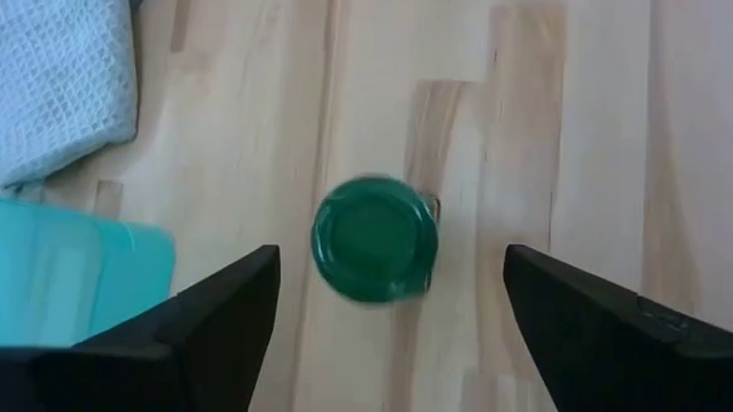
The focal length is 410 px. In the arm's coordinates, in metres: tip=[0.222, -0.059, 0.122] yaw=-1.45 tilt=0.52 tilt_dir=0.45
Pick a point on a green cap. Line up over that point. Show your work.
Green cap: pixel (374, 239)
Going straight down, the gripper lands at: (402, 259)
Error right in the picture ≈ -0.009 m
Error up in the picture ≈ 0.006 m
Picture right, in the arm's axes = (cos(yaw), sin(yaw)) = (cos(-1.45), sin(-1.45)) = (0.121, -0.993)
Picture up, in the arm's axes = (-sin(yaw), cos(yaw)) = (0.993, 0.121)
Move = error right × picture right + error up × picture up = -0.009 × (0.121, -0.993) + 0.006 × (0.993, 0.121) = (0.005, 0.010) m
New position = tip + move = (0.222, -0.059) + (0.005, 0.010) = (0.227, -0.049) m
Distance to move = √(0.005² + 0.010²) = 0.011 m
Lined up before the move (within 0.02 m)? 0.011 < 0.02, so yes
